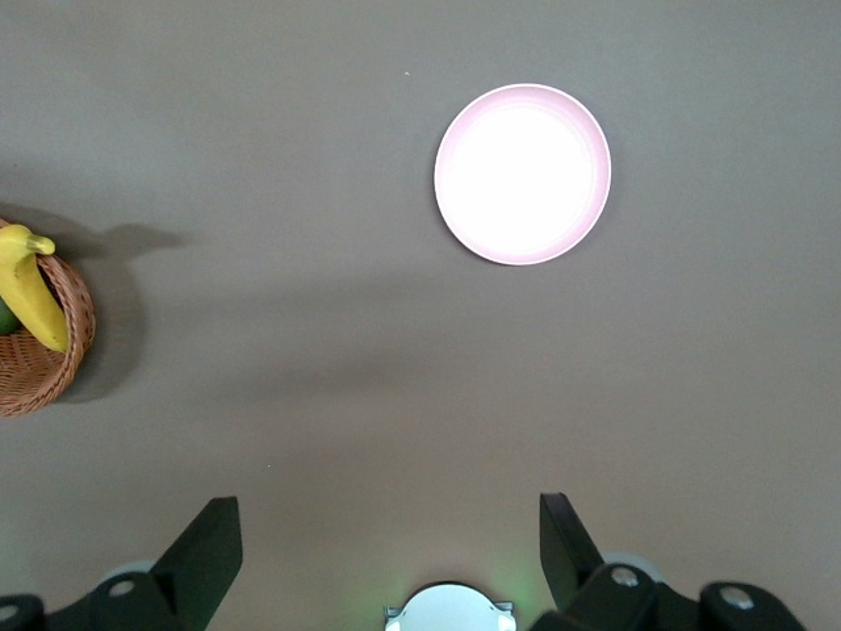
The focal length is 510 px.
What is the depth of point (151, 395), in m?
0.669
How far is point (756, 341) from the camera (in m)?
0.619
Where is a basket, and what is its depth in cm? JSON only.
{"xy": [36, 373], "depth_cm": 64.5}
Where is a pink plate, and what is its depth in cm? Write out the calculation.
Pixel: (523, 154)
Edge pixels: (522, 84), (522, 264)
Size in pixels = 264 - 84 = 180 px
Actual size ≈ 19.6 cm
Depth = focal length · actual size / size in pixels = 510 · 19.6 / 180 = 55.5 cm
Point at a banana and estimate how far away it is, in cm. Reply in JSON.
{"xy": [24, 292], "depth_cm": 56.1}
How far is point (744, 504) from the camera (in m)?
0.671
